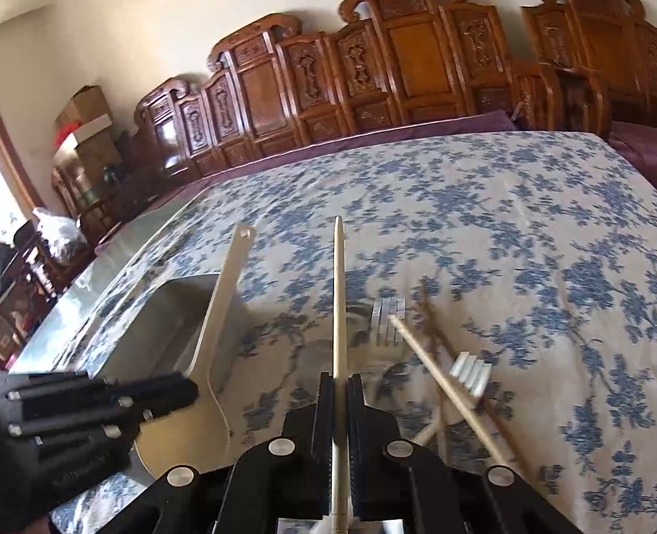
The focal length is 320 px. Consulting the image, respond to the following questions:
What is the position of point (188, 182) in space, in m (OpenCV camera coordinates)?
(-0.817, -0.508, 1.731)

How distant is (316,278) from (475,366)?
7.84 inches

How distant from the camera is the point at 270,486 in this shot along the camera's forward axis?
57 mm

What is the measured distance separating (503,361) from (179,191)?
1.800m

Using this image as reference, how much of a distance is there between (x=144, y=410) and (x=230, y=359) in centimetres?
14.9

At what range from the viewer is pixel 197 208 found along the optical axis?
73.2cm

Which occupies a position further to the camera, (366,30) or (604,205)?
(366,30)

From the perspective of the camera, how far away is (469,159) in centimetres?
47.4

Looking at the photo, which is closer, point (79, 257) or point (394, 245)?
point (394, 245)

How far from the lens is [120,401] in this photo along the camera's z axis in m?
0.126

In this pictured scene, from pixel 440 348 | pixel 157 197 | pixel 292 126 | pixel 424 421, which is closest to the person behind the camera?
pixel 424 421

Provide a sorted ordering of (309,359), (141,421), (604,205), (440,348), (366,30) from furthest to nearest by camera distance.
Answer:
(366,30) → (604,205) → (309,359) → (440,348) → (141,421)

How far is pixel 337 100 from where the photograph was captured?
1230 millimetres

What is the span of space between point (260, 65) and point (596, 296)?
1.534 metres

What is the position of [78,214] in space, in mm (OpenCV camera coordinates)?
(-1517, -368, 1523)

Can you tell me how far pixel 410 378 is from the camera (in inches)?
8.35

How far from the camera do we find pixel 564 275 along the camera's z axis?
0.230 metres

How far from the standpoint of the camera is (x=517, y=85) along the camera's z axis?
0.865 m

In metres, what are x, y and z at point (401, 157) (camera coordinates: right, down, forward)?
(0.129, -0.201, 0.557)

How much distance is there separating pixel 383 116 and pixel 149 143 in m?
1.442

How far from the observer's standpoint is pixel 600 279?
0.210 m

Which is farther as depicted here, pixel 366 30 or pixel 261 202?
pixel 366 30

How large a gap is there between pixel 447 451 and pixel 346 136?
1.315 m
